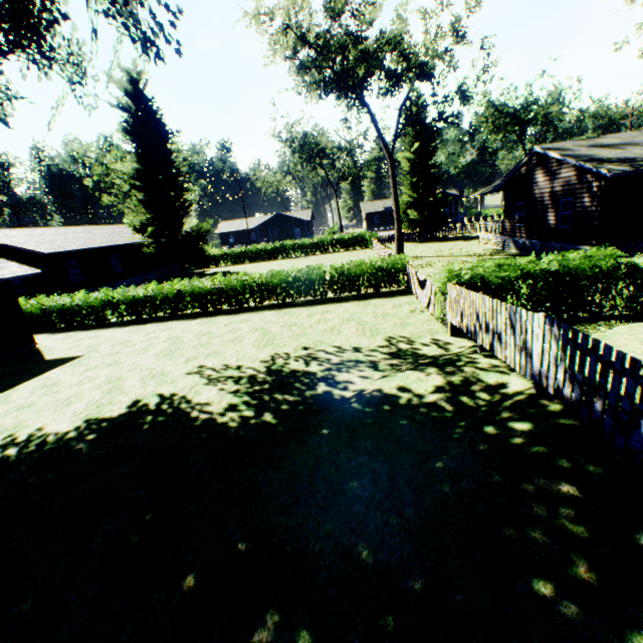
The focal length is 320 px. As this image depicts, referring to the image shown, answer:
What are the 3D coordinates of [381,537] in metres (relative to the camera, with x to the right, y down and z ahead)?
(0.70, 2.52, 3.77)

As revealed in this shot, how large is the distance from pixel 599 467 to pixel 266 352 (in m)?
9.27

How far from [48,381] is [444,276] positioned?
14396 millimetres

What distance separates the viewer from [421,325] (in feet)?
39.3

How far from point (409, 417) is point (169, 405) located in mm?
6331

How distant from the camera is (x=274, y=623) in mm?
3186

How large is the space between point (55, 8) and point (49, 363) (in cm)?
1437

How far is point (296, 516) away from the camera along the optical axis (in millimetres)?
4336

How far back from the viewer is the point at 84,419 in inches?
335

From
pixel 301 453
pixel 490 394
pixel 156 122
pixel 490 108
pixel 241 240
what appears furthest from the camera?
pixel 241 240

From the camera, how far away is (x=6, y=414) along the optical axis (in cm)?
941

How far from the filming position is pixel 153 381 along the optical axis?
1030 cm

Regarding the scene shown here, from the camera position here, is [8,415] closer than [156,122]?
Yes

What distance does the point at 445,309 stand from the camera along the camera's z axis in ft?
35.0

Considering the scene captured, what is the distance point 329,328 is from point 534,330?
327 inches

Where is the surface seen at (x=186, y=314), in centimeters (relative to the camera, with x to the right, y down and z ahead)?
(-783, -38, 1862)

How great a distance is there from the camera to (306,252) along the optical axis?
42188 millimetres

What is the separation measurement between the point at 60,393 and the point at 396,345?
1094cm

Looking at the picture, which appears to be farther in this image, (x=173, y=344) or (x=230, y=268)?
(x=230, y=268)

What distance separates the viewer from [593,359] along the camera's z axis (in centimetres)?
414

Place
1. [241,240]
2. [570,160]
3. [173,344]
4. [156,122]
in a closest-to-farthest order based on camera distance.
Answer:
[173,344] → [570,160] → [156,122] → [241,240]

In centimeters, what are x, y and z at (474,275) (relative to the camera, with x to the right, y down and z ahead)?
(481, -143, 1009)

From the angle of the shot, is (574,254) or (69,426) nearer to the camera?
(69,426)
